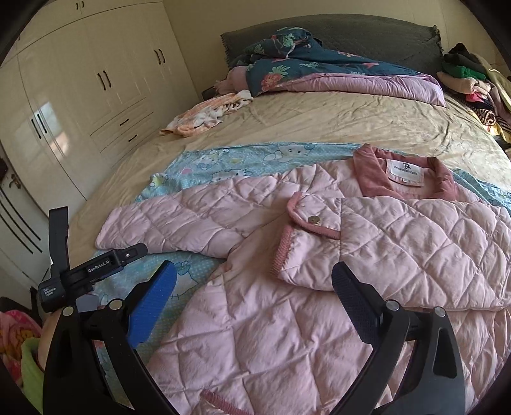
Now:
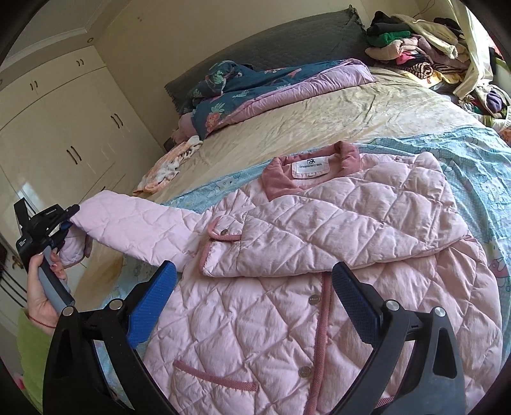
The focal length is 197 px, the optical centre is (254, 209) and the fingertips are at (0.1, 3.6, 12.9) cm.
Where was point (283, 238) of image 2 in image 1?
[399, 256]
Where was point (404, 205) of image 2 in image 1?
[493, 257]
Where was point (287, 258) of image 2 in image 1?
[404, 284]
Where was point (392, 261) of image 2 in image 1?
[478, 310]
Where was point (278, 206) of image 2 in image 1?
[387, 209]
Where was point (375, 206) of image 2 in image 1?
[475, 247]
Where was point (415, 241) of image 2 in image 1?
[494, 295]
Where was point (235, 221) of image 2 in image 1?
[328, 209]
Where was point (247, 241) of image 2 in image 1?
[351, 244]
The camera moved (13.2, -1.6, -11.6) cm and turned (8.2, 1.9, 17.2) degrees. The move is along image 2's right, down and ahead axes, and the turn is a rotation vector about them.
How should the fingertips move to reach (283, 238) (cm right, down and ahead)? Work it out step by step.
Match in image 1: (399, 256)
Lens distortion: too large to triangulate
Depth by eye ≈ 29.5 cm
Right of the camera ≈ 4.5 cm
Down from the camera ≈ 4.5 cm
From the fingertips = (right, down, depth) - fingertips = (4.5, 4.5, 29.5) - (0.1, 3.6, 12.9) = (4.4, 0.9, 16.6) cm
Between the fingers? no
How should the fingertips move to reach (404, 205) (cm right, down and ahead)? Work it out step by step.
Match in image 1: (493, 257)
Lens distortion: too large to triangulate
Depth by eye ≈ 22.7 cm
Right of the camera ≈ 22.2 cm
Down from the camera ≈ -0.5 cm
From the fingertips = (right, down, depth) - fingertips = (22.2, -0.5, 22.7) - (0.1, 3.6, 12.9) = (22.1, -4.1, 9.8) cm
Between the fingers? no
